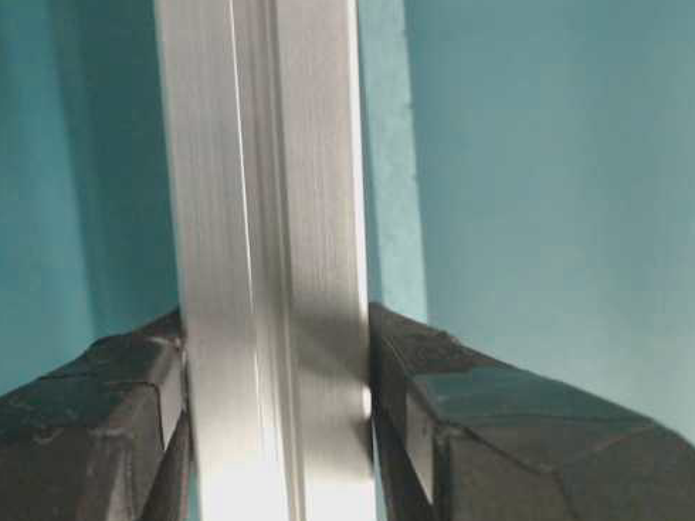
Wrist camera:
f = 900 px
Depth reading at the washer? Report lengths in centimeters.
Washer not visible.
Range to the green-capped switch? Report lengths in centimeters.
Not found.
Tell me the distance from the viewpoint to point x=275, y=27. Report lengths in centimeters.
13.5
Work out how far point x=596, y=213 is from the camera's viewpoint. Report lengths in centimeters.
24.0
Does this frame include the rail? Return a boolean.
True
